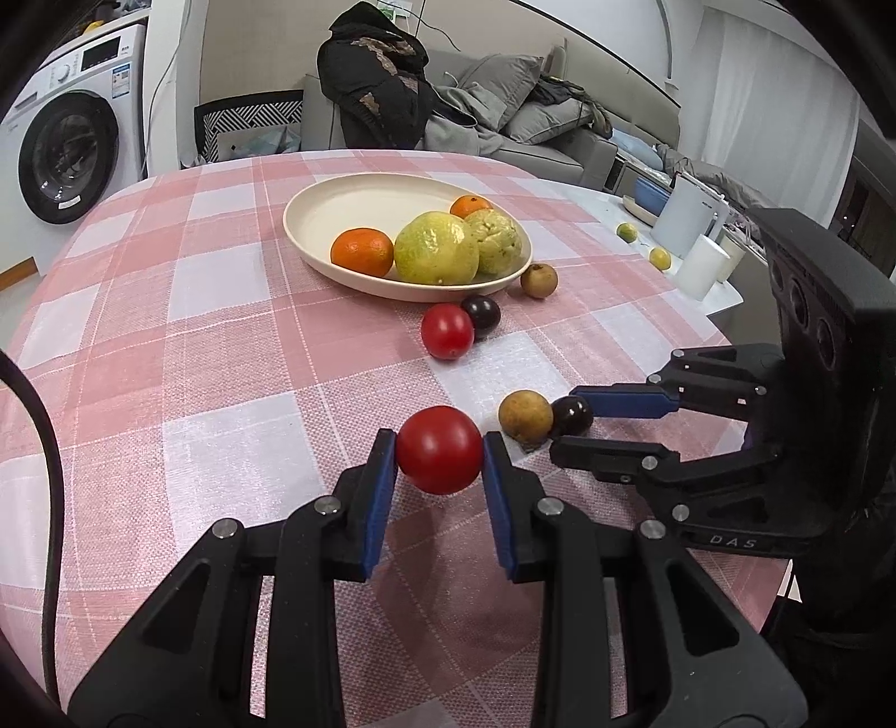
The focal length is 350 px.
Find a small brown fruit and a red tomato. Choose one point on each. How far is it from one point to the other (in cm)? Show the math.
Small brown fruit: pixel (539, 281), depth ≈ 24.0 cm
Red tomato: pixel (440, 443), depth ≈ 10.8 cm
Gap across the image ≈ 10.8 cm
Depth gap = 24.0 − 10.8 = 13.2 cm
Distance = √(gap across the image² + depth gap²) = √(10.8² + 13.2²) = 17.1 cm
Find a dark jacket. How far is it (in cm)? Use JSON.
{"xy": [371, 64], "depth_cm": 70.6}
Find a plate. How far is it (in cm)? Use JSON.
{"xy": [381, 200], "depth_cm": 30.7}
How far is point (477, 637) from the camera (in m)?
0.10
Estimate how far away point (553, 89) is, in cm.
119.2
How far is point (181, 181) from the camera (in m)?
0.30
